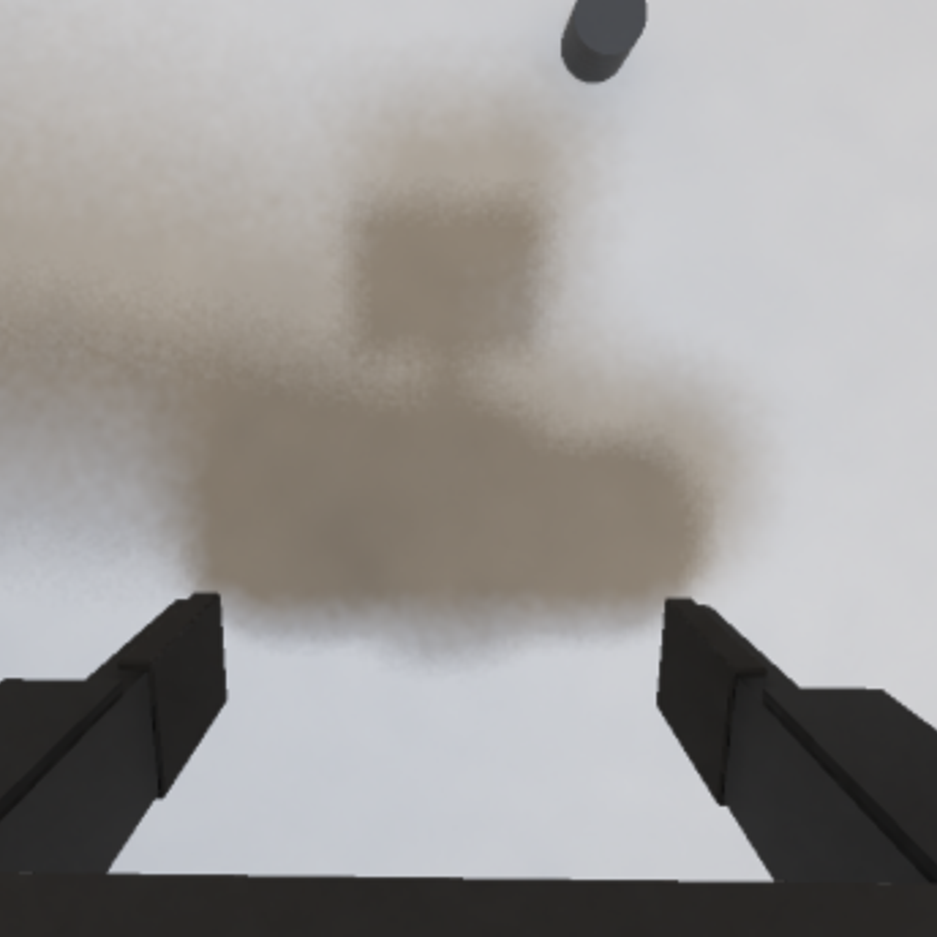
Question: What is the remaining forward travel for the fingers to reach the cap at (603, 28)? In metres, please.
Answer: Estimated 0.035 metres.

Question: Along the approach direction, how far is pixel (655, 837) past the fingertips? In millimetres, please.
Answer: Around 43 millimetres forward.

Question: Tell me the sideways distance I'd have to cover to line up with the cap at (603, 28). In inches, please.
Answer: Close to 1.5 inches right.

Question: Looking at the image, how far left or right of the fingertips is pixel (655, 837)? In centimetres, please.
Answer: I'd say 6.9 centimetres right.

